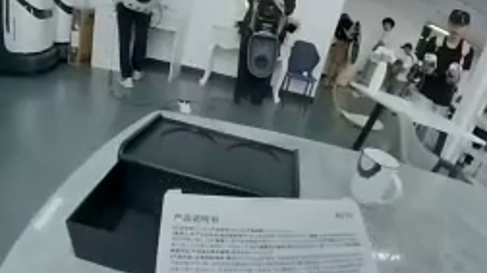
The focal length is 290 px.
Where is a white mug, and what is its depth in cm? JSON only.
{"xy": [375, 181], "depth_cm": 52.9}
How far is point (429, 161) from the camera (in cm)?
141.7
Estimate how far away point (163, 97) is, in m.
2.83
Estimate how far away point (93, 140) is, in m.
1.85
